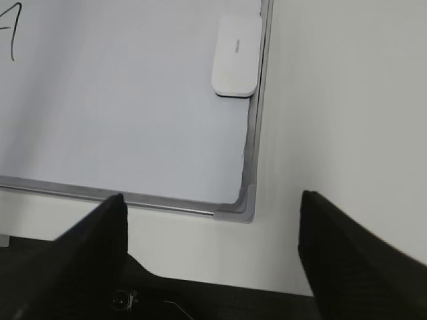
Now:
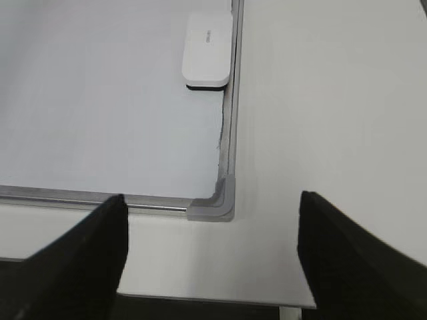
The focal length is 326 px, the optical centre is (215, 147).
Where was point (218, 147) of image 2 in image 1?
[242, 156]
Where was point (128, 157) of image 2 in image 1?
[166, 162]
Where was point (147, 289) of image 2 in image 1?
[184, 274]
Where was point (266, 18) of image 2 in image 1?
[294, 19]
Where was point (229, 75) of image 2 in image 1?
[255, 87]
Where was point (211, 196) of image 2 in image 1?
[234, 202]
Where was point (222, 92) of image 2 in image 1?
[248, 100]
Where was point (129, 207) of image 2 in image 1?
[169, 208]
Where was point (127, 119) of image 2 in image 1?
[164, 126]
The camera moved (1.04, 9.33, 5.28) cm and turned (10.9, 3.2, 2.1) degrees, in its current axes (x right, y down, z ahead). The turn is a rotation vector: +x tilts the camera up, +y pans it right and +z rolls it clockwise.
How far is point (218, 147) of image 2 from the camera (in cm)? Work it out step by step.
Same point in image 1: (242, 156)
Lens distortion: small
With the camera's turn undone = (242, 156) rotated by (-10.9, -3.2, -2.1) degrees = (226, 218)
Parallax in y = 218 - 147 = 71 px
Pixels from centre = 218 - 147 = 71 px
Depth = (focal length * move down - pixels from centre * move ahead) / parallax = (326 * 9.33 - 71 * 5.28) / 71 = (3041.58 - 374.88) / 71 = 2666.7 / 71 = 37.6 cm
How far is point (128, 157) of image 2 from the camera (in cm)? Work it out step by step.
Same point in image 1: (166, 162)
Lens distortion: small
With the camera's turn undone = (166, 162) rotated by (-10.9, -3.2, -2.1) degrees = (147, 228)
Parallax in y = 228 - 157 = 71 px
Pixels from centre = 228 - 147 = 81 px
Depth = (focal length * move down - pixels from centre * move ahead) / parallax = (326 * 9.33 - 81 * 5.28) / 71 = (3041.58 - 427.68) / 71 = 2613.9 / 71 = 36.8 cm
